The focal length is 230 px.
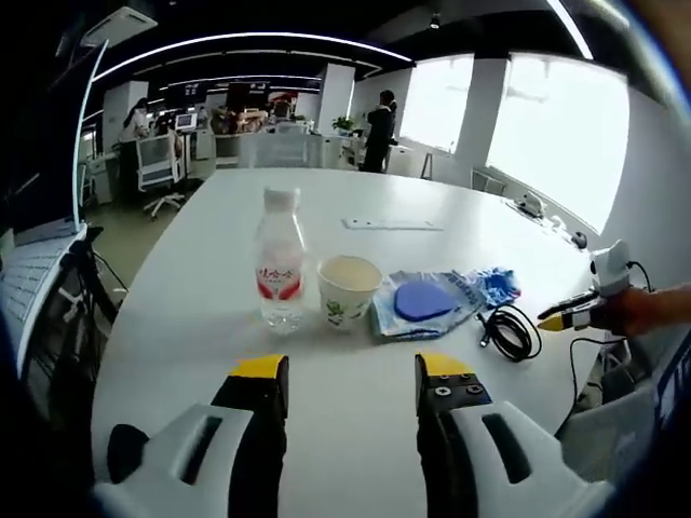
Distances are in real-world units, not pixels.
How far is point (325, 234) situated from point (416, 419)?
1.271 feet

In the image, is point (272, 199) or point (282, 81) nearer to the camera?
point (272, 199)

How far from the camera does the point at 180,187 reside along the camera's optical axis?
2.172 metres

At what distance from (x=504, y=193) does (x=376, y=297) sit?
107.37 inches

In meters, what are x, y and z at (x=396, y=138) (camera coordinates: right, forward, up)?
(0.902, 4.149, 2.424)

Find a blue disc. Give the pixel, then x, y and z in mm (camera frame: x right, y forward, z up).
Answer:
(427, 302), at (115, 336, -70)

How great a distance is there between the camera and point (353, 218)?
577 millimetres

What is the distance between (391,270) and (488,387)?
26.3 centimetres

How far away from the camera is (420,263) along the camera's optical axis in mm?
449

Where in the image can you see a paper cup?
[348,289]

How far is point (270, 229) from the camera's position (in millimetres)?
189

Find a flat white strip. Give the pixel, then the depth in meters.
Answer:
(391, 226), 0.572 meters

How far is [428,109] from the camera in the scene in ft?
10.910

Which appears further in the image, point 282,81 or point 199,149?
point 282,81

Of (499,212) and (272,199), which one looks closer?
(272,199)

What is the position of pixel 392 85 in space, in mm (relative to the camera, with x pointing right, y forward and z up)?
(914, 4083, 3932)

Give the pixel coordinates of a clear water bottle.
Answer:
(281, 259)

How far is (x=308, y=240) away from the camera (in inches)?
17.90

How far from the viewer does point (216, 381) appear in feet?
0.610

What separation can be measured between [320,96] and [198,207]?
585.2 cm

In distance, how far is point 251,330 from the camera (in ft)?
0.833

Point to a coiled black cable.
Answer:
[511,331]

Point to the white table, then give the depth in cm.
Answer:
(215, 324), 24.7 cm
